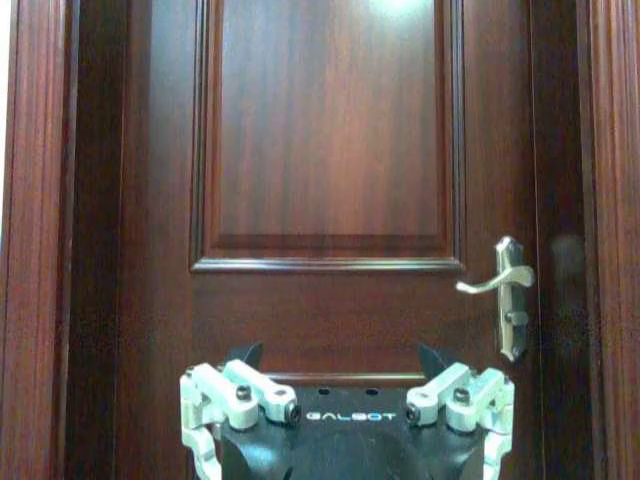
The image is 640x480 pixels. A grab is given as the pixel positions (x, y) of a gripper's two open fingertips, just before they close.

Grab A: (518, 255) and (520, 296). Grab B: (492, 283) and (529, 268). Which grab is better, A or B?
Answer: A

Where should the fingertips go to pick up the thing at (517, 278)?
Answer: [[490, 262], [493, 293]]

